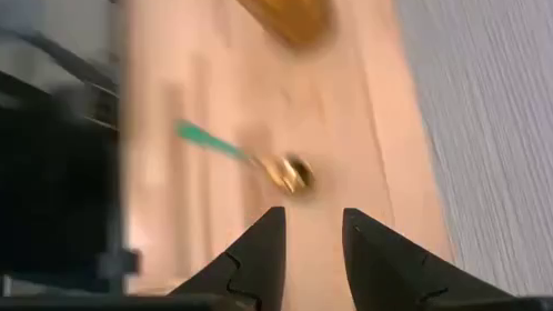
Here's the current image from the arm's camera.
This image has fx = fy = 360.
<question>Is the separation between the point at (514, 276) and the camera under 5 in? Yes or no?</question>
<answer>no</answer>
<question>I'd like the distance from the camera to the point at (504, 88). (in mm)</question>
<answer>296 mm</answer>
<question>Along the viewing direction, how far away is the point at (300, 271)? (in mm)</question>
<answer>321 mm</answer>
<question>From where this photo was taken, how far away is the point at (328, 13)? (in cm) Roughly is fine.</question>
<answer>38 cm</answer>
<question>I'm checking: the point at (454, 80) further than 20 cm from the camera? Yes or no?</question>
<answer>yes</answer>
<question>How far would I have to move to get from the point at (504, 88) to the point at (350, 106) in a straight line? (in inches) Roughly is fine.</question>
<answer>5 in</answer>
